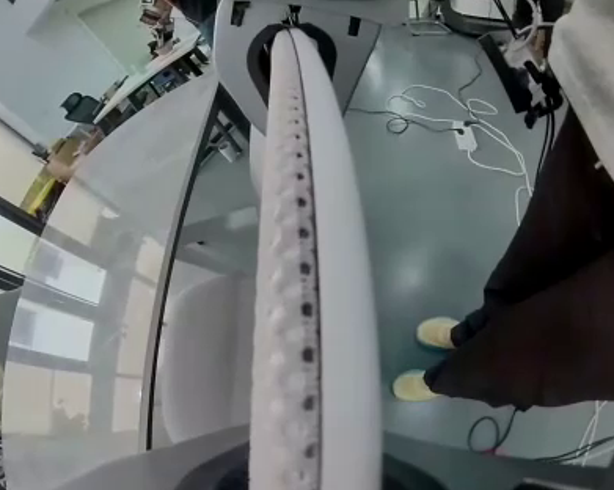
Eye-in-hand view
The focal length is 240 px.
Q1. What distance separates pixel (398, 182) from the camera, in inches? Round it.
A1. I'd estimate 46 inches.

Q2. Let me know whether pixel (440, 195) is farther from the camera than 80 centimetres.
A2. yep

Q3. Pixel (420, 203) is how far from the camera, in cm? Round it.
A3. Its depth is about 107 centimetres.

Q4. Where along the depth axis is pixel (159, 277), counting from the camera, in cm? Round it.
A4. 23 centimetres or so.

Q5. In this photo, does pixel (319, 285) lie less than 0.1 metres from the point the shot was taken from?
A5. yep

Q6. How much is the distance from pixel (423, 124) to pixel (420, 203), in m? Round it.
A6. I get 0.61 metres.

